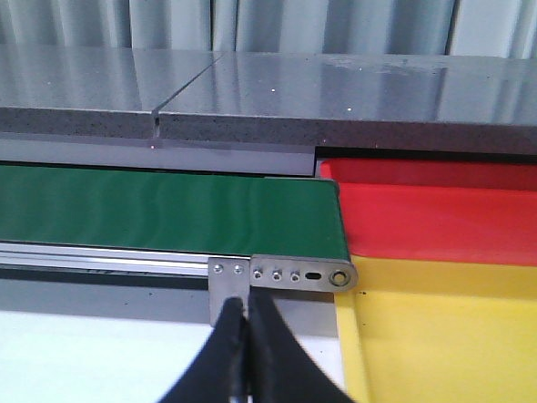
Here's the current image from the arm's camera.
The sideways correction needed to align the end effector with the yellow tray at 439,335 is 0.153 meters to the right.
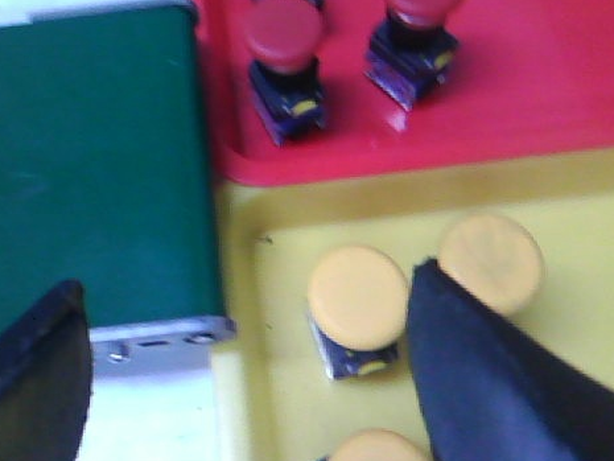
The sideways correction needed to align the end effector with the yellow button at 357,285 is 0.040 meters to the right.
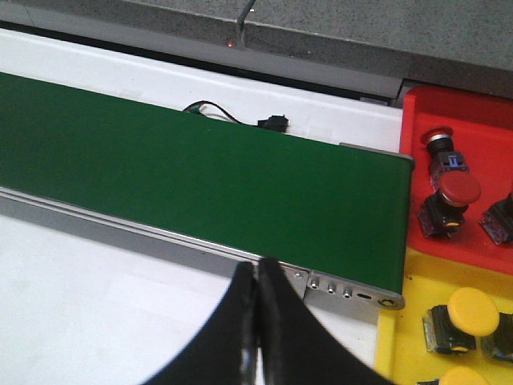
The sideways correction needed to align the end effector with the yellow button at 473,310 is 0.166 meters to the right.
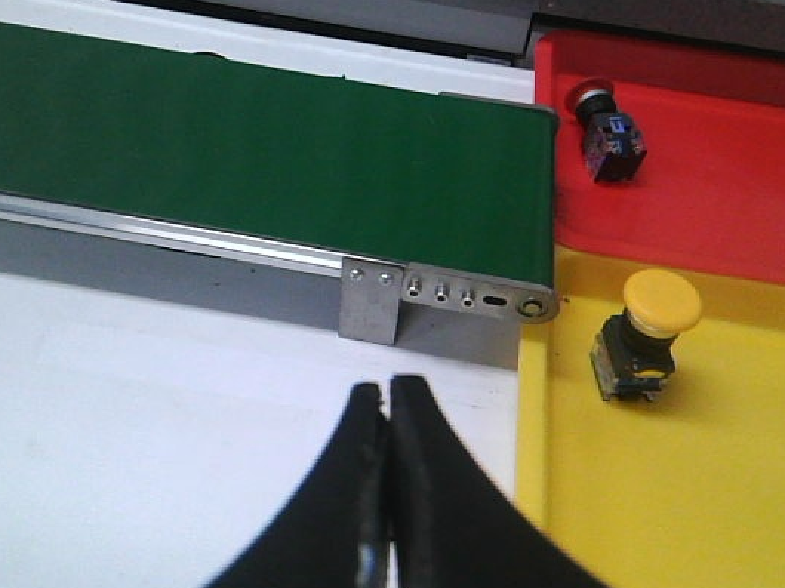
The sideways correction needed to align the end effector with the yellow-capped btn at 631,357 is 0.124 meters to the right.
